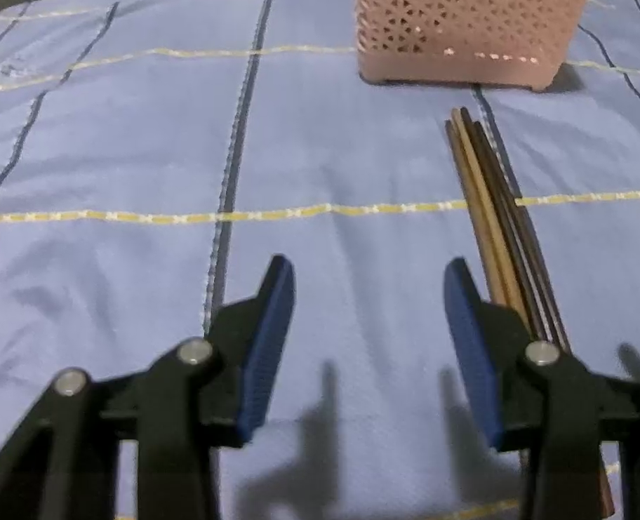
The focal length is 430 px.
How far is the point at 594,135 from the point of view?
254mm

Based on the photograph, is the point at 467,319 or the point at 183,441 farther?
the point at 467,319

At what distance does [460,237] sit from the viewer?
0.217 metres

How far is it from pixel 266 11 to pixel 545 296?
32.1 centimetres

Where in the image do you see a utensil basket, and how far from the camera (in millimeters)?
(471,5), 224 millimeters

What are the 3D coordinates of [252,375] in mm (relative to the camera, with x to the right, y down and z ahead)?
(-13, 23, 81)

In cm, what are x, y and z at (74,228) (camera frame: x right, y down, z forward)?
(-13.9, -1.1, 21.7)

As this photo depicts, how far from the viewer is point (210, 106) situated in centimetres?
26.8

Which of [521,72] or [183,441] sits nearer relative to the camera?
[183,441]

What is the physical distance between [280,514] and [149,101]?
0.260 m

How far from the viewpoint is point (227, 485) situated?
6.35 inches

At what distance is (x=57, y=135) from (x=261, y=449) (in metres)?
0.236

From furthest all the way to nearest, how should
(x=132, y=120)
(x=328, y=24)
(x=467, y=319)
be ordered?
(x=328, y=24), (x=132, y=120), (x=467, y=319)

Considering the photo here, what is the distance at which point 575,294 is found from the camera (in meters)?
0.199

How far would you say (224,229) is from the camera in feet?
0.721

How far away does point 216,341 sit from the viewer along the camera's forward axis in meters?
0.090

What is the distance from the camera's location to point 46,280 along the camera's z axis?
201mm

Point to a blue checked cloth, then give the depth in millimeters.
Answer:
[116, 149], 246 millimeters

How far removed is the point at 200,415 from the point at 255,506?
11.3 cm
